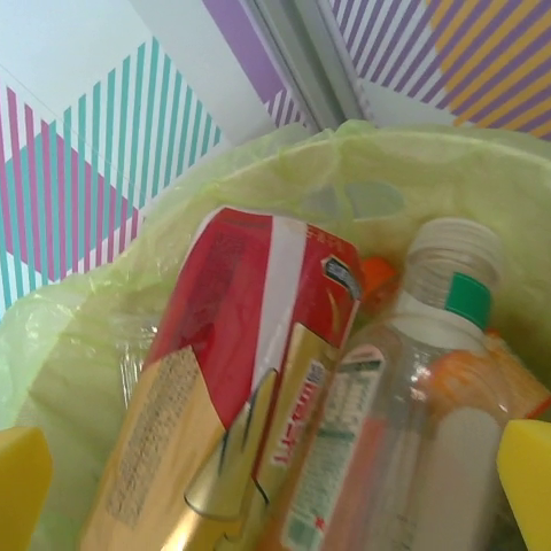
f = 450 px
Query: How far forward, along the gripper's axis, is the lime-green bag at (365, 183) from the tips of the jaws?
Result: Approx. 14.8 centimetres
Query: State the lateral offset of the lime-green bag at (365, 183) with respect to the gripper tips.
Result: 4.7 centimetres right
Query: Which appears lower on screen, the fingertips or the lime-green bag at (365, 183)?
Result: The fingertips
